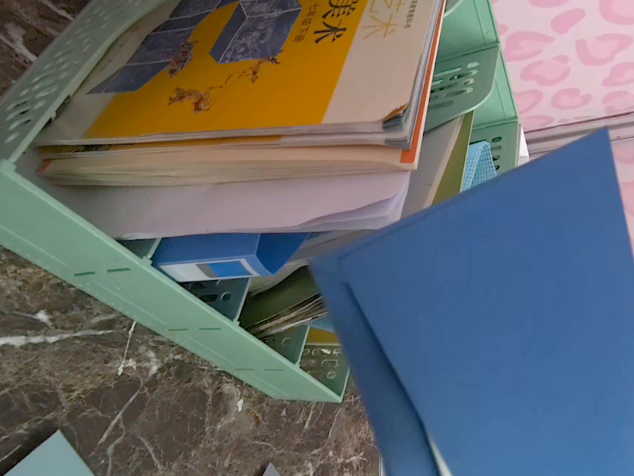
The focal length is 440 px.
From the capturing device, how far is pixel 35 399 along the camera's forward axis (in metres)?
0.34

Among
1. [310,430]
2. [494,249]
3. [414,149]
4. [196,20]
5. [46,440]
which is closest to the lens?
[494,249]

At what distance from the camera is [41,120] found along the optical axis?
27.1 centimetres

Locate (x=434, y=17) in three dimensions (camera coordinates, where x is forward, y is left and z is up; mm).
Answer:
(270, -74, 127)

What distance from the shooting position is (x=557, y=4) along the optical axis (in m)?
0.43

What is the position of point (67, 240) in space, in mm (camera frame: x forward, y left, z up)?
(302, 139, -3)

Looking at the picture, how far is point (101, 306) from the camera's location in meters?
0.38

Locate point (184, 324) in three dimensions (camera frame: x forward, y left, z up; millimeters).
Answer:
(374, 96, -64)

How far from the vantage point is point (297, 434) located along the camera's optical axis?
0.53m

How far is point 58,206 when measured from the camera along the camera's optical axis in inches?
10.76

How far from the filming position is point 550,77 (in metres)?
0.54

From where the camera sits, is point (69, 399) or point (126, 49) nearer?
point (69, 399)

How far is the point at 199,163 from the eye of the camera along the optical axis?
285 mm

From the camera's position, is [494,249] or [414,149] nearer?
[494,249]

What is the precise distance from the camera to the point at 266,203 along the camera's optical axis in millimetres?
260

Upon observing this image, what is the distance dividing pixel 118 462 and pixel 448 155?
0.33 m

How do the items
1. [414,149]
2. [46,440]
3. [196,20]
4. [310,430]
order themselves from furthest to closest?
[310,430] → [196,20] → [46,440] → [414,149]

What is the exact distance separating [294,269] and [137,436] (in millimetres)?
175

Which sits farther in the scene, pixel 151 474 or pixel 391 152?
pixel 151 474

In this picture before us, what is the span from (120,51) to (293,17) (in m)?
0.14

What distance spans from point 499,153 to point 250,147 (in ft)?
0.83

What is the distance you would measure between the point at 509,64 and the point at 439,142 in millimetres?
287

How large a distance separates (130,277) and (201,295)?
0.08 metres
